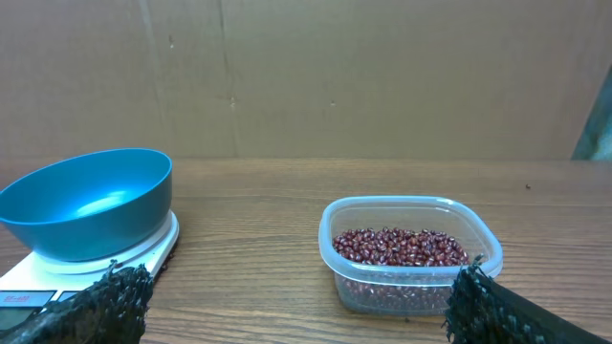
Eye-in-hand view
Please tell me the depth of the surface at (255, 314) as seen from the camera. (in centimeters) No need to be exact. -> 30
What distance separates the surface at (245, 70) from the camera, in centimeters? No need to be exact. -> 57
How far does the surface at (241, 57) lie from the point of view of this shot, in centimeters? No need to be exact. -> 56
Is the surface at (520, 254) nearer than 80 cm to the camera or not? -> yes
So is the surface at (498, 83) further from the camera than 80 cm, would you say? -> no
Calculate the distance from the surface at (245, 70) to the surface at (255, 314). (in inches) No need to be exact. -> 17
